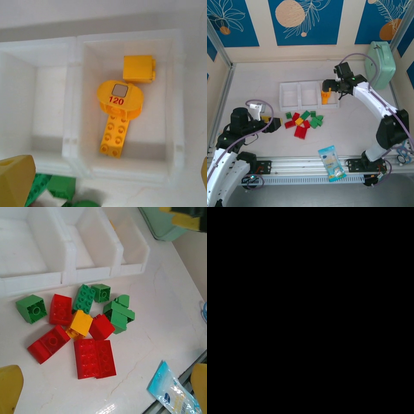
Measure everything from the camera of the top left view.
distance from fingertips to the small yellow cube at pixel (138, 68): 15.6 centimetres.
